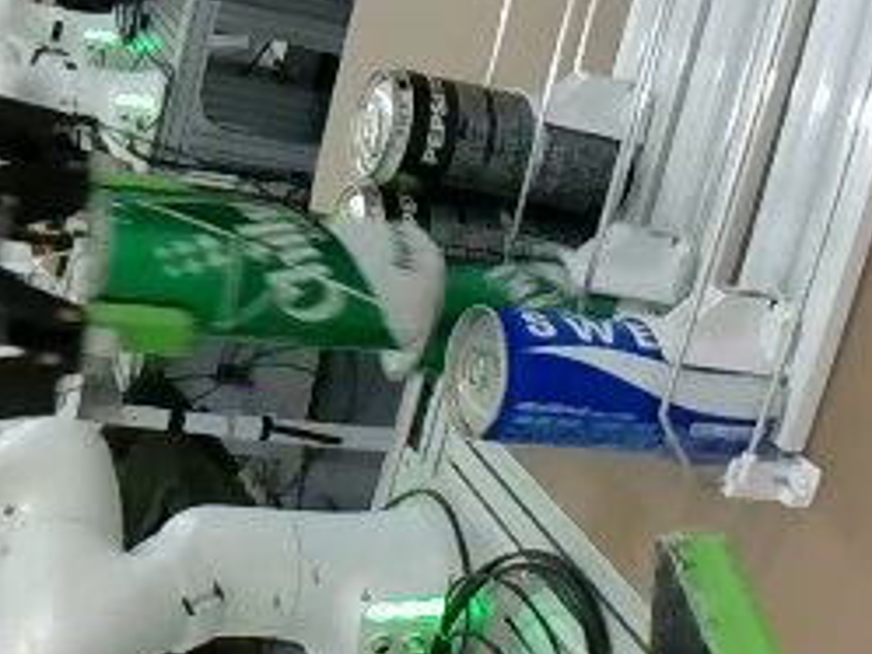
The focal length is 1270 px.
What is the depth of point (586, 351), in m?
0.47
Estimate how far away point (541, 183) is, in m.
0.62
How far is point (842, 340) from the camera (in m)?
0.49
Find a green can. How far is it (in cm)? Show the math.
Location: (236, 267)
Endpoints: (89, 265), (443, 279)
Size in the image = sqrt((443 - 89)^2 + (279 - 265)^2) = 354 px
Real size: about 13.9 cm
Depth = focal length * real size / size in the image = 1270 * 13.9 / 354 = 49.9 cm
